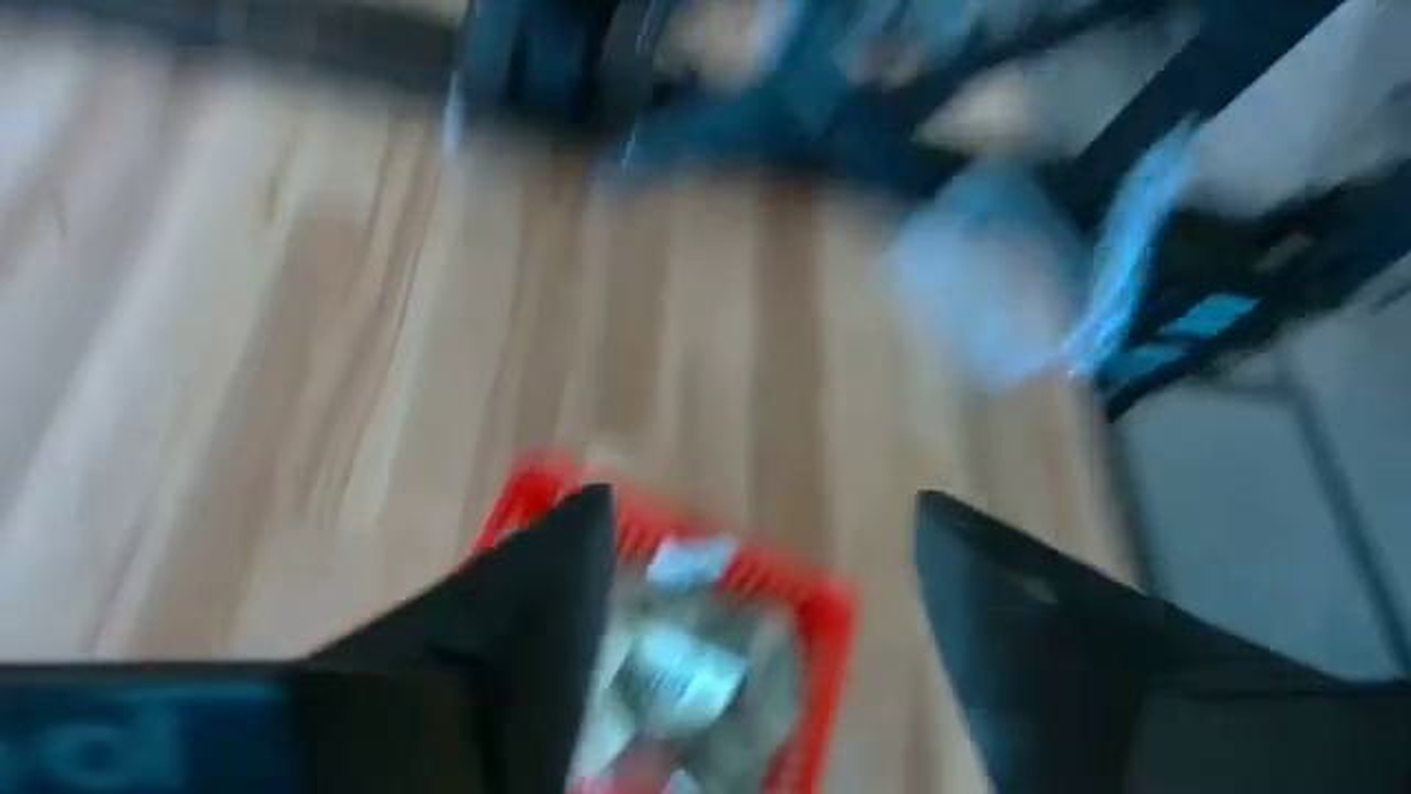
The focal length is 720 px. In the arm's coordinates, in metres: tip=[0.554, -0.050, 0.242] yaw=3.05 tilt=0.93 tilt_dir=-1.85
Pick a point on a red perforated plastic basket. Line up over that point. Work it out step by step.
Red perforated plastic basket: at (766, 576)
Where the gripper would land: (610, 719)
Error right in the picture: about 0.060 m
Error up in the picture: about 0.057 m
Picture right, in the arm's axes = (cos(yaw), sin(yaw)) = (cos(3.05), sin(3.05)) = (-0.996, 0.091)
Picture up, in the arm's axes = (-sin(yaw), cos(yaw)) = (-0.091, -0.996)
Move = error right * picture right + error up * picture up = 0.060 * (-0.996, 0.091) + 0.057 * (-0.091, -0.996) = (-0.065, -0.051) m
New position = tip + move = (0.554, -0.050) + (-0.065, -0.051) = (0.489, -0.101) m
Length of the move = sqrt((-0.065)^2 + (-0.051)^2) = 0.083 m
Lined up to begin with (within 0.02 m)? 0.083 >= 0.02, so no
